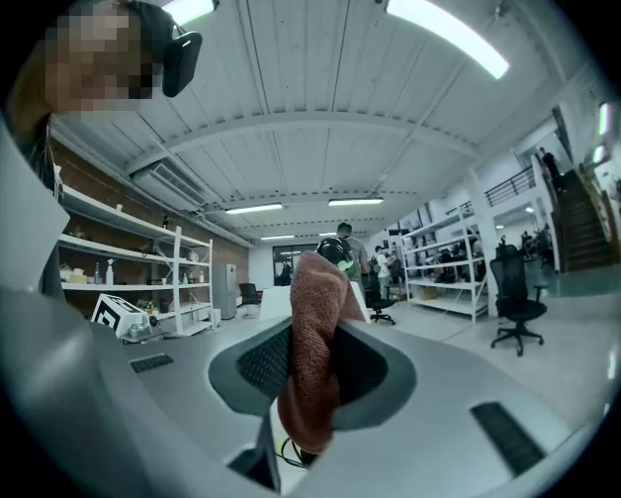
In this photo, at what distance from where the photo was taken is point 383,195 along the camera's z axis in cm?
331.2

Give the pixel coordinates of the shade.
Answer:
(275,302)

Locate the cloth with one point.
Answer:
[312,350]

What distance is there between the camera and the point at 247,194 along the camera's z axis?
10.090 feet

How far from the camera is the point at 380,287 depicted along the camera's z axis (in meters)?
3.06

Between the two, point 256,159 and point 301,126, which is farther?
point 256,159

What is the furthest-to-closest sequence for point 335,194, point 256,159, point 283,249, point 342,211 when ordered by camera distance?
1. point 283,249
2. point 342,211
3. point 335,194
4. point 256,159

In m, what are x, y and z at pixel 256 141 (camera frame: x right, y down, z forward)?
(-0.754, -1.487, 1.731)

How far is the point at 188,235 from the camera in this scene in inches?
124.12

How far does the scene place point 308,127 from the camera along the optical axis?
1407 millimetres

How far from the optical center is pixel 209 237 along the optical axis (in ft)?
13.16

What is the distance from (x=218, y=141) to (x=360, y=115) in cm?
189.0

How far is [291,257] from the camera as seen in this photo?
539.9 cm

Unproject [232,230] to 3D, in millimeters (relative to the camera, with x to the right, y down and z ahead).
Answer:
(-2732, -650, 4906)

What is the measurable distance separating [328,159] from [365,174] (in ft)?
2.90

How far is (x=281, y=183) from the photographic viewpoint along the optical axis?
9.245 feet

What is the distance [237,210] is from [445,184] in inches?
183.39

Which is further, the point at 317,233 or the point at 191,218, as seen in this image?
the point at 317,233

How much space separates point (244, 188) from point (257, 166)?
0.75 metres
